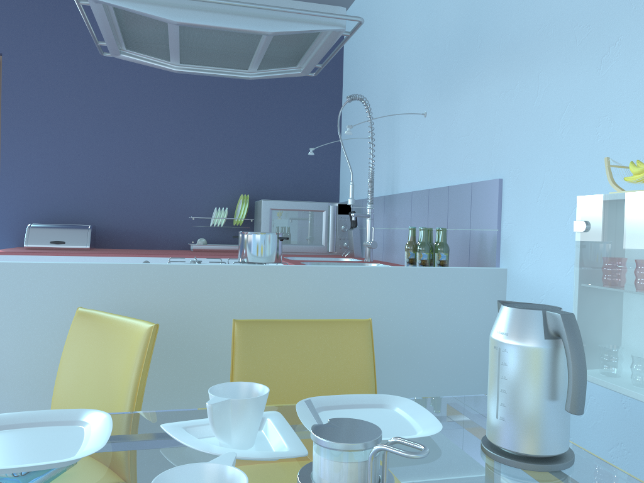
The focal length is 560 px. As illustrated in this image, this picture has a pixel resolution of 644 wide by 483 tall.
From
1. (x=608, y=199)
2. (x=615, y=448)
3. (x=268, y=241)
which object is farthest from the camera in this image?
(x=268, y=241)

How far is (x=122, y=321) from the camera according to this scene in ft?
4.34

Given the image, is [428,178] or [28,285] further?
[428,178]

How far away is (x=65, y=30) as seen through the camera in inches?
142

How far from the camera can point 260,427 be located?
35.3 inches

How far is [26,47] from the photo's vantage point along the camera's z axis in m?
3.56

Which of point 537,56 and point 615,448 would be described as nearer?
point 615,448

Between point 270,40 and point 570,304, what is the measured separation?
1.29 meters

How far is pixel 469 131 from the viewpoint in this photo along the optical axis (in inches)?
88.7

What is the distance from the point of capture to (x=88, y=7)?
3647 mm

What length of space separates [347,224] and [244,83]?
123 cm

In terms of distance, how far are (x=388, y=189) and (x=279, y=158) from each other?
1.14 meters

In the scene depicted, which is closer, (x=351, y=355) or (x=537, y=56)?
(x=351, y=355)

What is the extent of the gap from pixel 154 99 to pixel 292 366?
2940mm

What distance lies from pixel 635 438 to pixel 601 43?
1056mm

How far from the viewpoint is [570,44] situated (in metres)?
1.67

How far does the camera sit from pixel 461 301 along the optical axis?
6.34ft

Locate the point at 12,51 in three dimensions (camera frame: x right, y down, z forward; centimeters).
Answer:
(-197, -120, 354)

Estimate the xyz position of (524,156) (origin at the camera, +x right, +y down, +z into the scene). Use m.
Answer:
(0.68, -0.29, 1.89)

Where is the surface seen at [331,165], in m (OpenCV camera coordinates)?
(0.07, -0.56, 4.07)

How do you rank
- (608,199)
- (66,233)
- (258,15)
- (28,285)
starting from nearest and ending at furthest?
(608,199) < (28,285) < (258,15) < (66,233)

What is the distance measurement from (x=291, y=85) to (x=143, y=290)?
2655mm

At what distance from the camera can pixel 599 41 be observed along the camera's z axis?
156 centimetres
